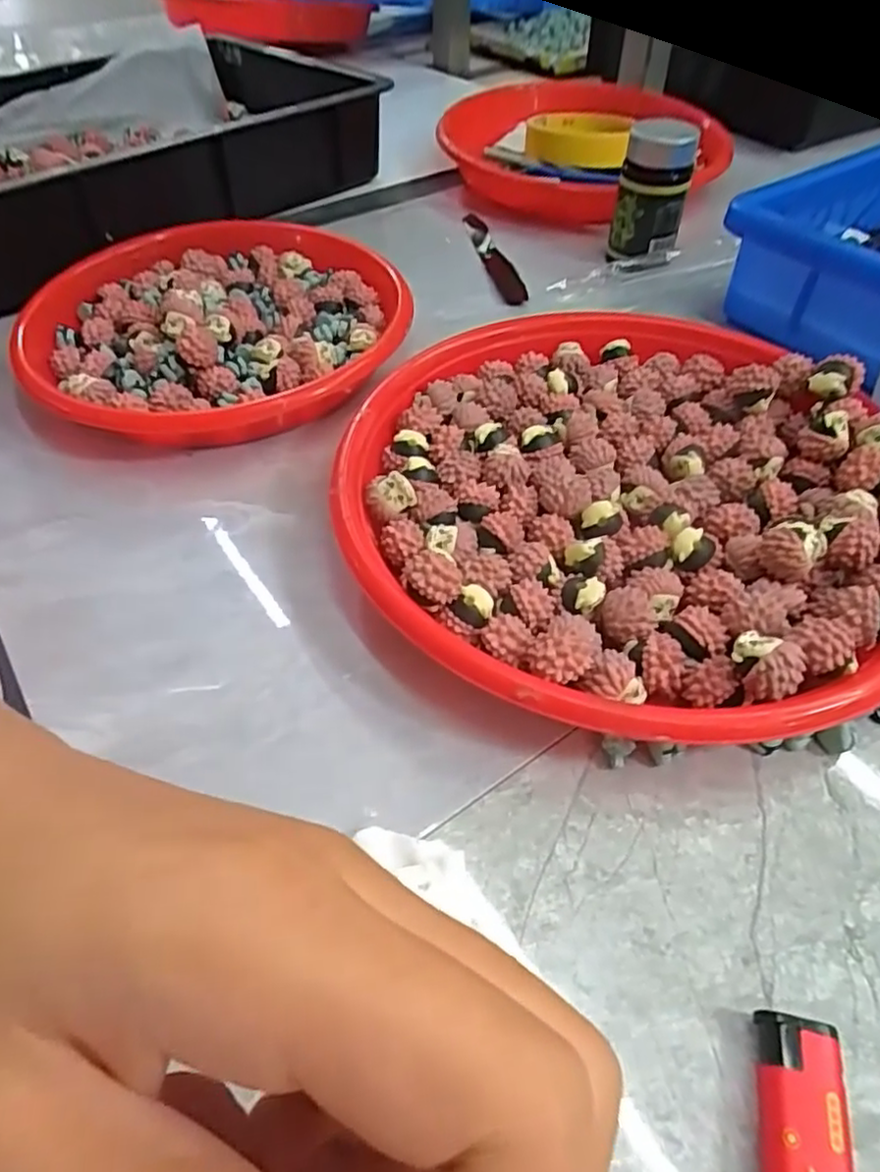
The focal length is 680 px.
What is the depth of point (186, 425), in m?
0.339
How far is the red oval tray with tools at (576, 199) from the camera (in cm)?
54.3
